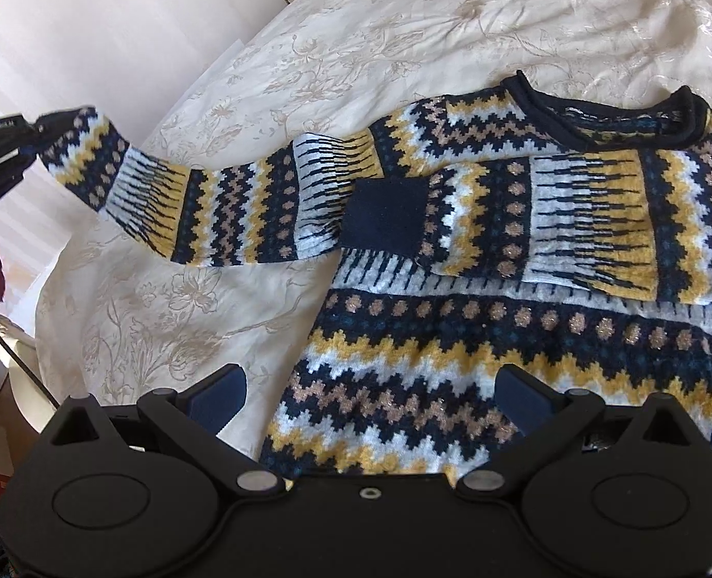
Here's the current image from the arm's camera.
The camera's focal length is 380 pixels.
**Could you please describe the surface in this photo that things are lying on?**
It is a surface covered with a pale, shiny cream fabric that has a floral pattern.

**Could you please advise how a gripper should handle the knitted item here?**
Grip the fabric gently and move it slowly, so that the knit doesn't snag or stretch.

**What's the distance to pixel [624, 395] from the camera position? Measure in millimeters. Just the number.**
163

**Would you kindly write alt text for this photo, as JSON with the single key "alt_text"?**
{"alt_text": "A patterned knit sweater in navy, yellow, white and brown, with one sleeve stretched out to the left and held at its end by a black gripper."}

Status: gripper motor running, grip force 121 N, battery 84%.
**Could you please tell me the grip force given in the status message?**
121 N

**So how far away from us is the sweater seen at [497, 272] in this picture? Measure in millimeters. Just the number.**
229

